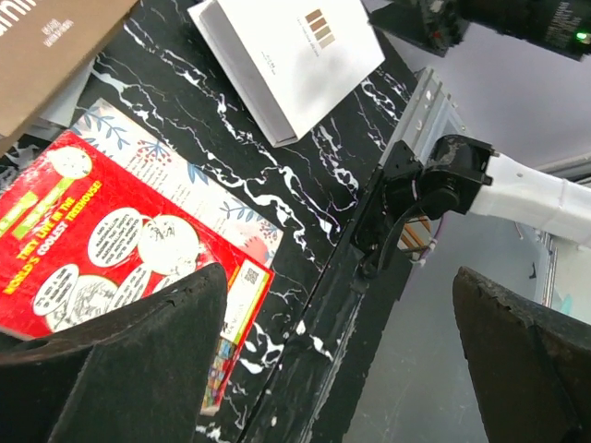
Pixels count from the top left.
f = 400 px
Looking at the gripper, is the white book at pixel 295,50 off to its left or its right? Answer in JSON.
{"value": "left"}
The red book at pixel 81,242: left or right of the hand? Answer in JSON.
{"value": "left"}
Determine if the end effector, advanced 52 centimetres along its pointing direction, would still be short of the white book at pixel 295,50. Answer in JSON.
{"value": false}
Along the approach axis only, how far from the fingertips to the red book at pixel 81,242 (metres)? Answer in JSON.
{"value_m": 0.081}
